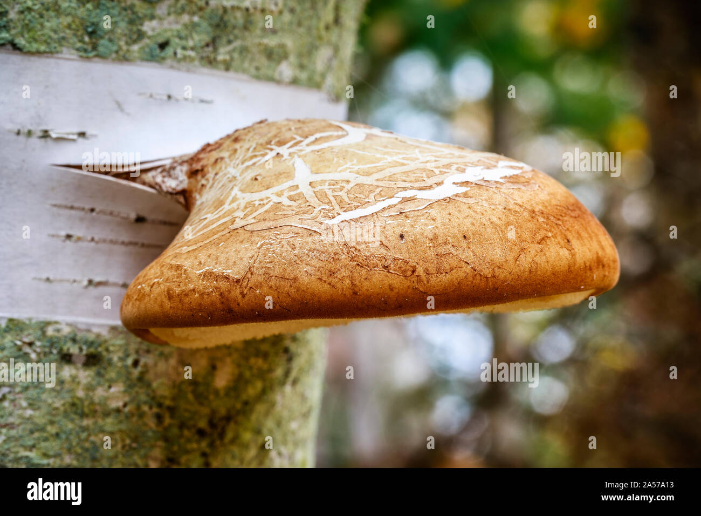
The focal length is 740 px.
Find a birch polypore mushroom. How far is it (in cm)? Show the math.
Pixel: (359, 235)
Edges: (132, 284), (598, 224)
Apparent size = sqrt((598 - 132)^2 + (284 - 224)^2) = 470 px
True size ≈ 14.0 cm
Depth = focal length * true size / apparent size = 740 * 14.0 / 470 = 22.0 cm
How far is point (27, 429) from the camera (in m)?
0.262
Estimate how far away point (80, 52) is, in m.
0.263
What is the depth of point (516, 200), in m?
0.224
